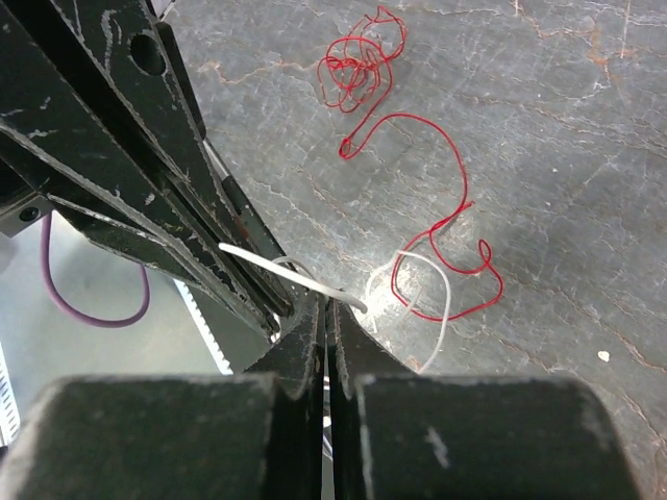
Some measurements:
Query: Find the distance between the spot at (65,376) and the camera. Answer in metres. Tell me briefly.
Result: About 0.532 metres.
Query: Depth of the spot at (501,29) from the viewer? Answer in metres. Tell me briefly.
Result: Estimated at 0.338 metres.
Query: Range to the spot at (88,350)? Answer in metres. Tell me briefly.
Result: Roughly 0.519 metres.
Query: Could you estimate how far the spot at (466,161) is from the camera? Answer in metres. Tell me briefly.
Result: Depth: 0.335 metres.
